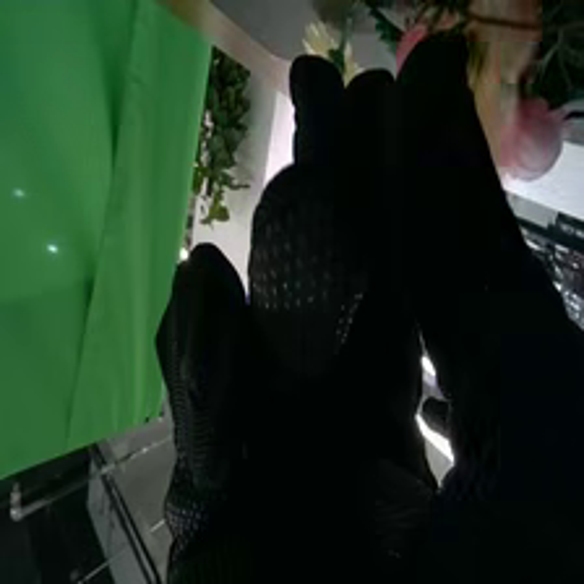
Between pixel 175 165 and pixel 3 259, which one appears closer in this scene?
pixel 3 259

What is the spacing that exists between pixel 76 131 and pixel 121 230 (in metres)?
0.257

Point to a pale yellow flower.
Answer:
(327,48)

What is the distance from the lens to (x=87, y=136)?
1.065 m

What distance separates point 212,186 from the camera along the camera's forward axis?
2.718m

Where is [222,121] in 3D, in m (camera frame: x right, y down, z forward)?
(-0.627, -0.829, 2.565)

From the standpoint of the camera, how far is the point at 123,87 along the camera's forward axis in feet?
3.690

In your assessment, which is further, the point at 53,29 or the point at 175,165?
the point at 175,165

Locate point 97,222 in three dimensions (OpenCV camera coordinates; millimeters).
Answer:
(-773, -148, 1147)

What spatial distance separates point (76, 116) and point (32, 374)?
1.860 ft

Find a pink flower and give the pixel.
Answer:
(533, 139)

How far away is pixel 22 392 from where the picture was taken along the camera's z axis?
42.43 inches

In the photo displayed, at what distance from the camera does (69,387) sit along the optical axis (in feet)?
3.933

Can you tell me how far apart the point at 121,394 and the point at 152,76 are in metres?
0.813

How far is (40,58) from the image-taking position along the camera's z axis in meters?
0.926

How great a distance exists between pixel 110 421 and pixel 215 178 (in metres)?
1.609

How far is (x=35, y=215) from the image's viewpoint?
3.264ft

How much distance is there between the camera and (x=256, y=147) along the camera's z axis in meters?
2.589

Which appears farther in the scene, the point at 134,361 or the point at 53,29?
the point at 134,361
